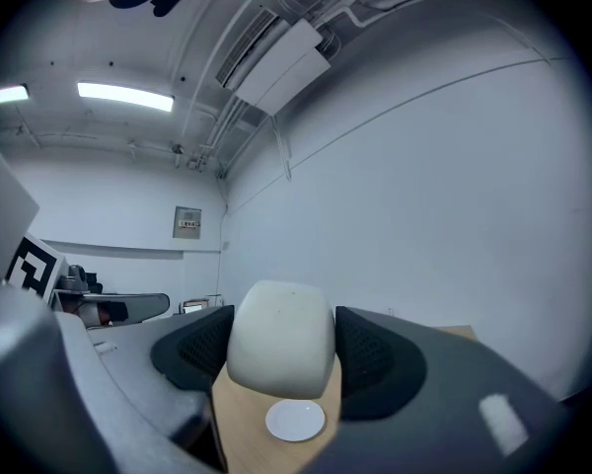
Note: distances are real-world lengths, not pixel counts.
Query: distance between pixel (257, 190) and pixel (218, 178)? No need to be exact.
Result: approximately 1.5 m
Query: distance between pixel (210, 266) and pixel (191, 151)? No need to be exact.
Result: approximately 2.3 m
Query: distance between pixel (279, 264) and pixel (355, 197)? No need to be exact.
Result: approximately 1.1 m
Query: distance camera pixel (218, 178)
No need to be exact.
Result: approximately 2.9 m
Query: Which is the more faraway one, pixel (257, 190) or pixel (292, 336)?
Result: pixel (257, 190)
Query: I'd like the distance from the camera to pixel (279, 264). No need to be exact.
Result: approximately 1.7 m
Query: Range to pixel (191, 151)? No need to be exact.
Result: approximately 2.2 m
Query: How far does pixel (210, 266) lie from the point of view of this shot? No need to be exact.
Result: approximately 2.7 m
